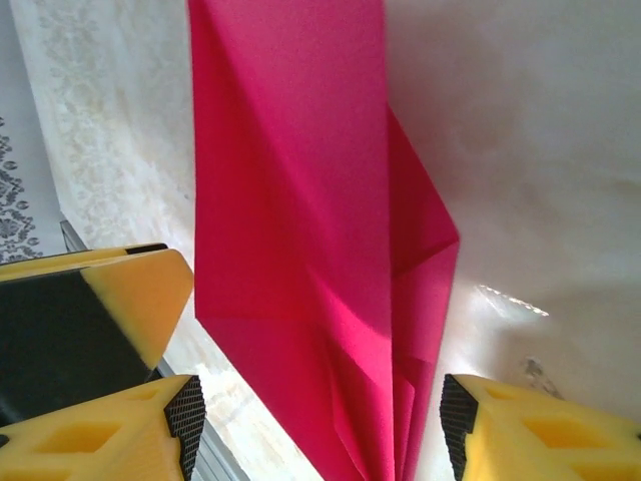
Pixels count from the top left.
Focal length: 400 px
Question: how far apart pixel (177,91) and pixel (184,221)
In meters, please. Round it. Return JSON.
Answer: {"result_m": 0.07}

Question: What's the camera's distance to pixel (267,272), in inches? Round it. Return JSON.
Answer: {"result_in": 5}

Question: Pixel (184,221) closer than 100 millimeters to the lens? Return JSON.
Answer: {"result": false}

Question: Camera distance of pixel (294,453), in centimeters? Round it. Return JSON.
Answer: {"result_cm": 19}

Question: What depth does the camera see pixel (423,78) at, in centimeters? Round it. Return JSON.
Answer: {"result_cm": 9}

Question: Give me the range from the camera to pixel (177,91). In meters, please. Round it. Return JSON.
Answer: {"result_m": 0.18}

